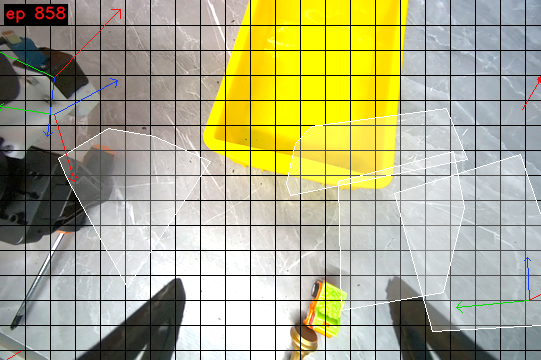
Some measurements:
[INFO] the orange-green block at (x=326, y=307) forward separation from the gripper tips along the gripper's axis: 0.06 m
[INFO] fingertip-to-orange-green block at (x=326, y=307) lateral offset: right by 0.04 m
